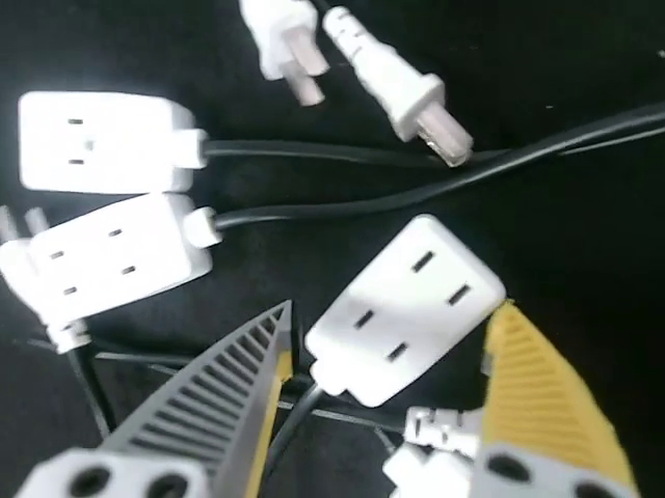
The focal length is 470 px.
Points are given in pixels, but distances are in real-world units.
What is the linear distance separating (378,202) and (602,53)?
70mm

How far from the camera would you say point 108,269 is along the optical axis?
0.144 meters

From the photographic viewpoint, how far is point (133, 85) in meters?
0.161

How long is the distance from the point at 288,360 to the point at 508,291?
0.066 metres

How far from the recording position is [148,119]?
5.51 inches

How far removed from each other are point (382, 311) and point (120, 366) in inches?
4.03

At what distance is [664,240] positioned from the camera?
12.3cm

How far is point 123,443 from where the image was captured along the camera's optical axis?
7.8 cm

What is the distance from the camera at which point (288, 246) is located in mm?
150

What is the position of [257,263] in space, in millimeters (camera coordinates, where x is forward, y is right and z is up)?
(153, -21, -6)

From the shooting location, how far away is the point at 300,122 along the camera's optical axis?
0.480ft

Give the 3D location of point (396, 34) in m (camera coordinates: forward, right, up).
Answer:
(0.138, 0.022, 0.061)

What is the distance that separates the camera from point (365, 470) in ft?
0.481

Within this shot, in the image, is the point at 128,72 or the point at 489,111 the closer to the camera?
the point at 489,111

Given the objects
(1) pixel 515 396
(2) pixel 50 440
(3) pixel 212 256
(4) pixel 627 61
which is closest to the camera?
(1) pixel 515 396

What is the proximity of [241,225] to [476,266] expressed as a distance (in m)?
0.075

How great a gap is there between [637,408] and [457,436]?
0.051 meters

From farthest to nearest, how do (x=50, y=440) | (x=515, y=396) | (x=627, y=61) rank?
(x=50, y=440), (x=627, y=61), (x=515, y=396)

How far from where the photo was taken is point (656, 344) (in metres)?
0.125

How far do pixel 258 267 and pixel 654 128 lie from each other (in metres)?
0.114

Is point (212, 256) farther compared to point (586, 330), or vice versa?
point (212, 256)

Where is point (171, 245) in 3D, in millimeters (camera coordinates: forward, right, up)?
(142, -45, -1)
